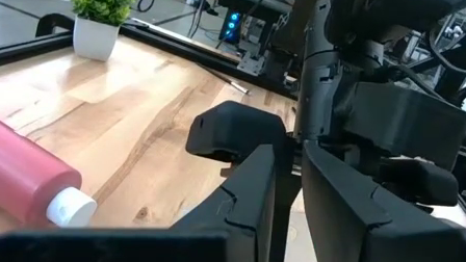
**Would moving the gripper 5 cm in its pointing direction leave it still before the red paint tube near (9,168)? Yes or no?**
Yes

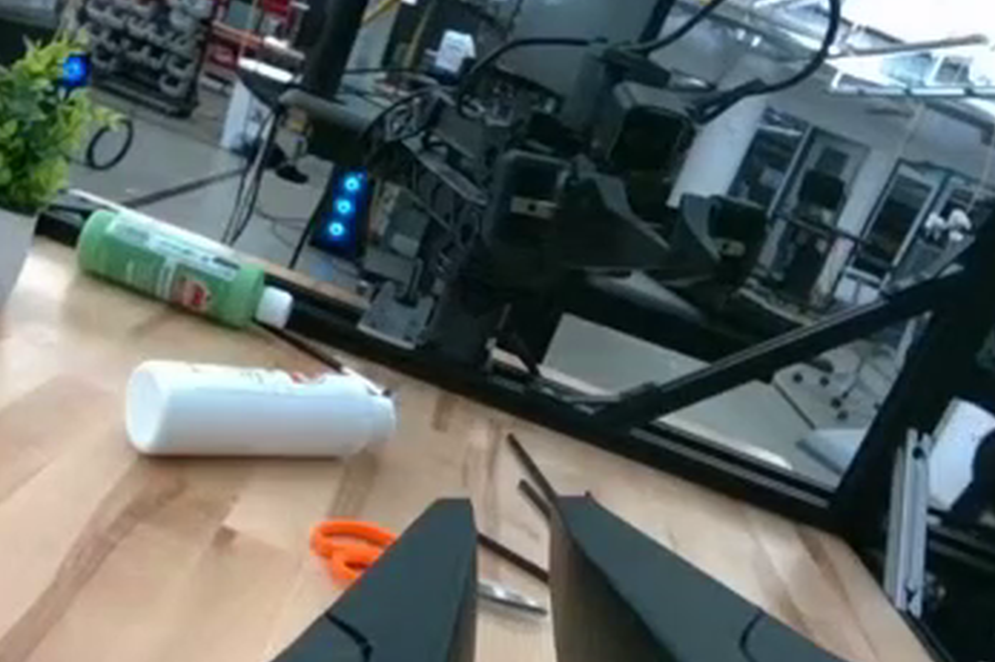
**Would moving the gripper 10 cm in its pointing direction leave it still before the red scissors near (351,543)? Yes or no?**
Yes

